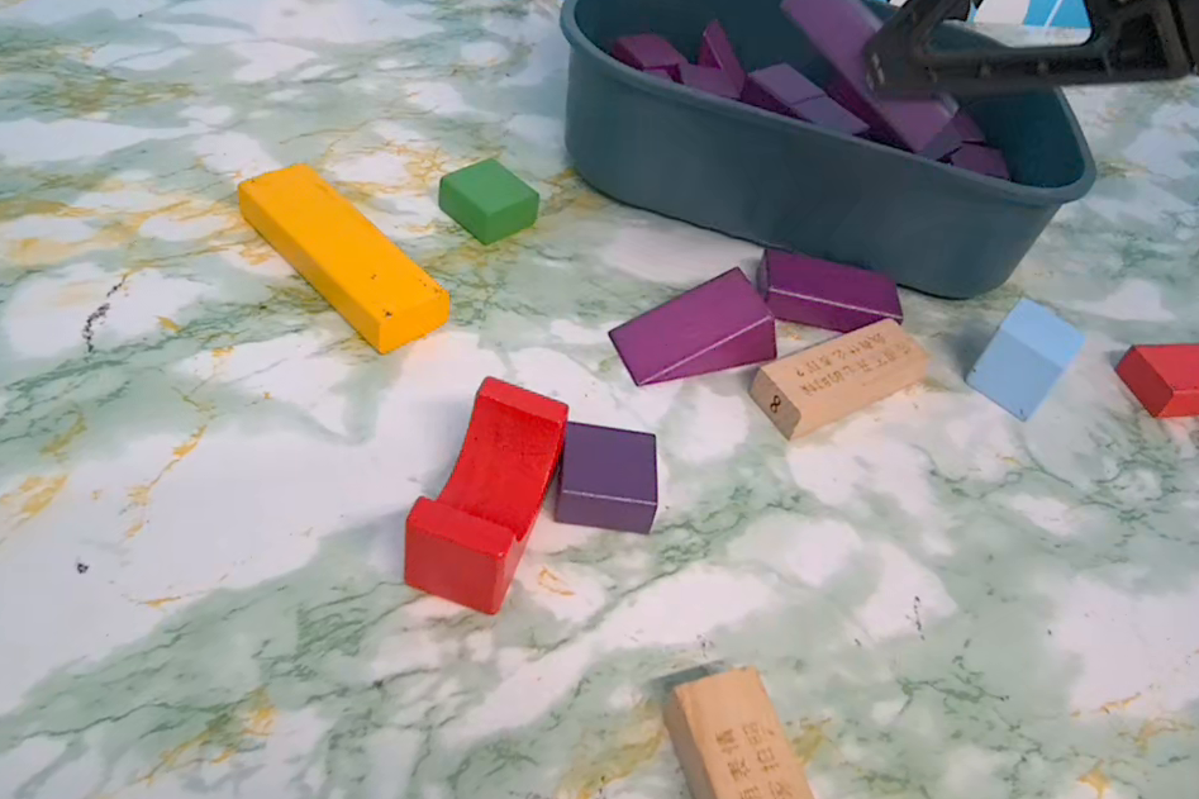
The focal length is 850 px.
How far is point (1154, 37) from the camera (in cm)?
20.5
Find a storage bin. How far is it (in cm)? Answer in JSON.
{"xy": [785, 198], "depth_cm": 36.9}
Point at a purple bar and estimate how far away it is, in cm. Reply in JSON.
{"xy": [831, 289], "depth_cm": 36.5}
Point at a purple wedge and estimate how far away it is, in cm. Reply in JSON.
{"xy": [690, 326], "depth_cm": 32.8}
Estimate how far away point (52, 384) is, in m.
0.263
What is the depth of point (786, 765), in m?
0.216
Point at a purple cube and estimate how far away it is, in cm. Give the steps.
Pixel: (608, 479)
Edge pixels: (558, 470), (658, 486)
Size in the image = sqrt((658 - 558)^2 + (486 - 470)^2) = 101 px
Actual size: about 3.2 cm
Distance from the camera = focal length * actual size / size in the image = 850 * 3.2 / 101 = 26.9 cm
